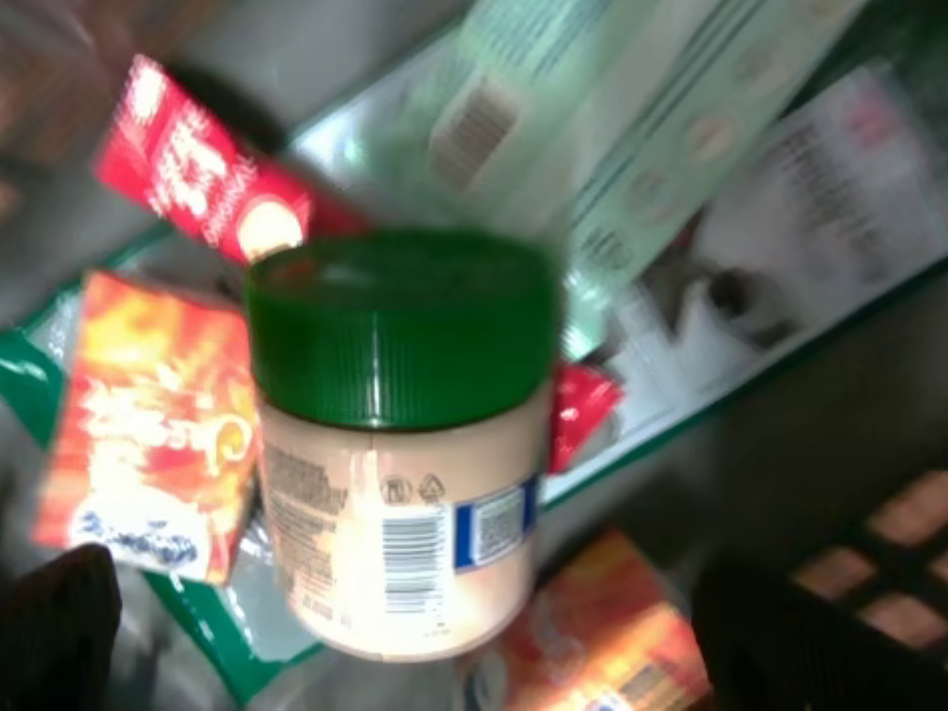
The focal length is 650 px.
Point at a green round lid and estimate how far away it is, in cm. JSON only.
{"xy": [403, 317], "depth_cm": 12.2}
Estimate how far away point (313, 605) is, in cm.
14.5
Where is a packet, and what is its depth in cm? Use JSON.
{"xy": [149, 483], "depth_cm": 16.3}
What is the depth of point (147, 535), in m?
0.16
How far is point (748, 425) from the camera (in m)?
0.20
